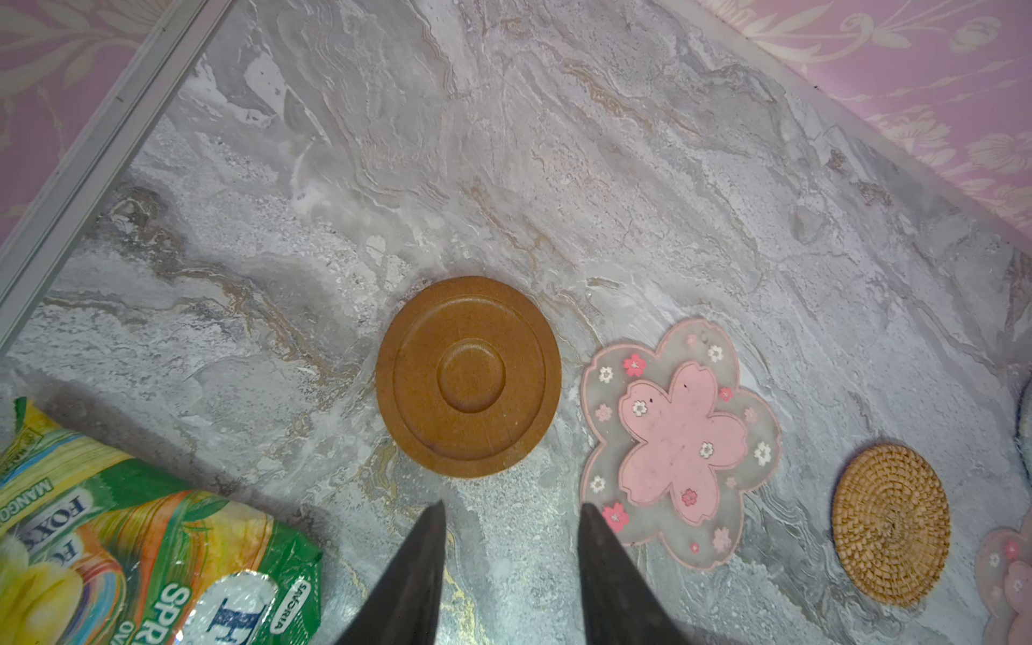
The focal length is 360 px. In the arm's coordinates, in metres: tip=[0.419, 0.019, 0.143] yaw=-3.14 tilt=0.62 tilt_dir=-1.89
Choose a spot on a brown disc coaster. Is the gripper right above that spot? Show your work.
Brown disc coaster: at (467, 366)
Spot straight below the gripper: (466, 434)
Offset right in the image ≈ 0.000 m
Offset up in the image ≈ 0.037 m
Image right, in the arm's axes = (cos(yaw), sin(yaw)) = (cos(-3.14), sin(-3.14)) = (-1.000, -0.002)
Image up, in the arm's axes = (-sin(yaw), cos(yaw)) = (0.002, -1.000)
Move = offset right × image right + offset up × image up = 0.000 × (-1.000, -0.002) + 0.037 × (0.002, -1.000) = (0.000, -0.037) m
Target = tip + move = (0.419, 0.019) + (0.000, -0.037) = (0.419, -0.018) m
Length of the move = √(0.000² + (-0.037)²) = 0.037 m
Lined up (within 0.02 m)? 0.037 ≥ 0.02, so no
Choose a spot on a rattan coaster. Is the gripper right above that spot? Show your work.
Rattan coaster: at (890, 514)
Spot straight below the gripper: (466, 434)
Offset right in the image ≈ 0.318 m
Offset up in the image ≈ -0.068 m
Image right, in the arm's axes = (cos(yaw), sin(yaw)) = (cos(-3.14), sin(-3.14)) = (-1.000, -0.002)
Image up, in the arm's axes = (-sin(yaw), cos(yaw)) = (0.002, -1.000)
Move = offset right × image right + offset up × image up = 0.318 × (-1.000, -0.002) + (-0.068) × (0.002, -1.000) = (-0.318, 0.067) m
Target = tip + move = (0.419, 0.019) + (-0.318, 0.067) = (0.101, 0.086) m
Length of the move = √((-0.318)² + 0.067²) = 0.325 m
Lined up (within 0.02 m)? 0.325 ≥ 0.02, so no
